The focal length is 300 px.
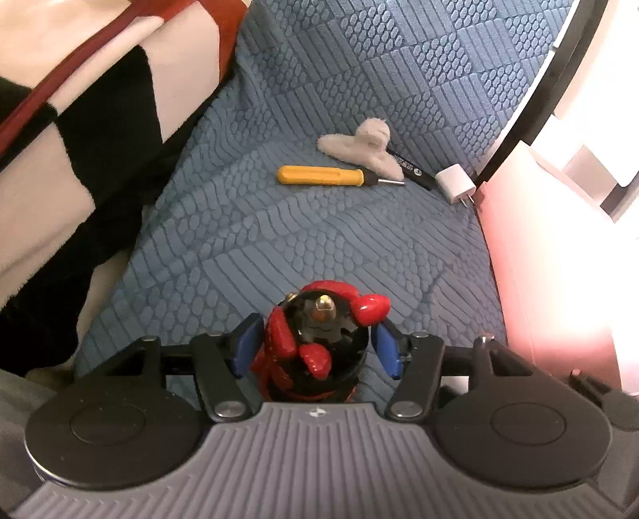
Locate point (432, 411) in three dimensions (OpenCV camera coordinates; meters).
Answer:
(0.027, 0.037, 0.060)

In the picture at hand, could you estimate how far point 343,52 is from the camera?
0.925ft

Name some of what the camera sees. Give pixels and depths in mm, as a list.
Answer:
- yellow-handled screwdriver [324,177]: 299 mm
- small white plug [455,185]: 360 mm
- fluffy white clip [368,146]: 327 mm
- black pen [415,174]: 369 mm
- blue quilted cover [320,240]: 265 mm

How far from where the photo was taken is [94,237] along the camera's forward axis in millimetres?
166

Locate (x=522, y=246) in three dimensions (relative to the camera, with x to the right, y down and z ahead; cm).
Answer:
(23.7, -1.3, 28.9)

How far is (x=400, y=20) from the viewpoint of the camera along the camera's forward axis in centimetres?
24.4

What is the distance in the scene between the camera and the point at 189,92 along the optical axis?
23.6 centimetres

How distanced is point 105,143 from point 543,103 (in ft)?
1.61

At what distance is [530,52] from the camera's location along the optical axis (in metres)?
0.23

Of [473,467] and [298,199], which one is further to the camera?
[298,199]

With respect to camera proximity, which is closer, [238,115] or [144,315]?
[144,315]

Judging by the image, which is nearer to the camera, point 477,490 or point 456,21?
point 477,490

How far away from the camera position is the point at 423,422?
0.06 meters

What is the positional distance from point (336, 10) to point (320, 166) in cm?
18.7

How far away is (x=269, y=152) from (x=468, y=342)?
0.28 metres

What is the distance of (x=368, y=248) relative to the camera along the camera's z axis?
0.908 feet

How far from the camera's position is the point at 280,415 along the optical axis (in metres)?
0.06

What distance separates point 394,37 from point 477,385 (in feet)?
1.13
